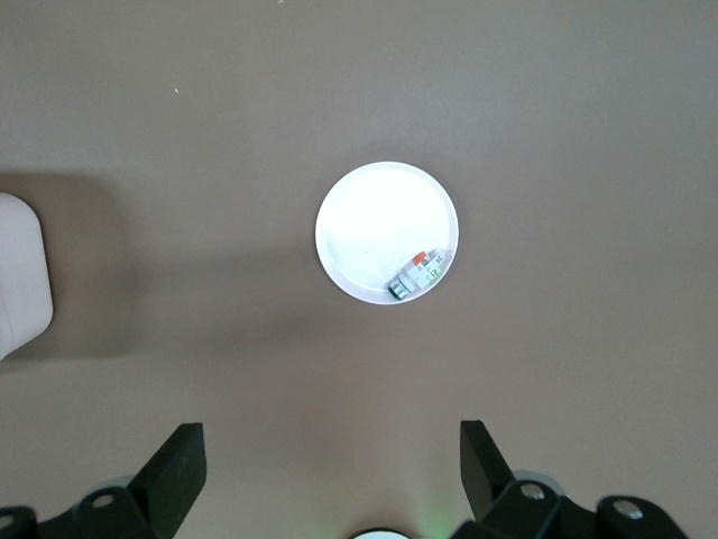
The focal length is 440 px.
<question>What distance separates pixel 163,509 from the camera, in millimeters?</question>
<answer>Its depth is about 118 millimeters.</answer>
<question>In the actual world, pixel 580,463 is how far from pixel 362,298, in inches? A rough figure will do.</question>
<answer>My estimate is 17 inches.</answer>
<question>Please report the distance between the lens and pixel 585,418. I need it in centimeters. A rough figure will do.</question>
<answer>Looks like 64 centimeters.</answer>
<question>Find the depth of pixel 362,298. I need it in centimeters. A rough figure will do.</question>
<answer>Its depth is about 58 centimeters.</answer>
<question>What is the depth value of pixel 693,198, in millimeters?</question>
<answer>Close to 569 millimeters.</answer>
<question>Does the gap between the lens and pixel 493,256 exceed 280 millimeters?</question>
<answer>Yes.</answer>
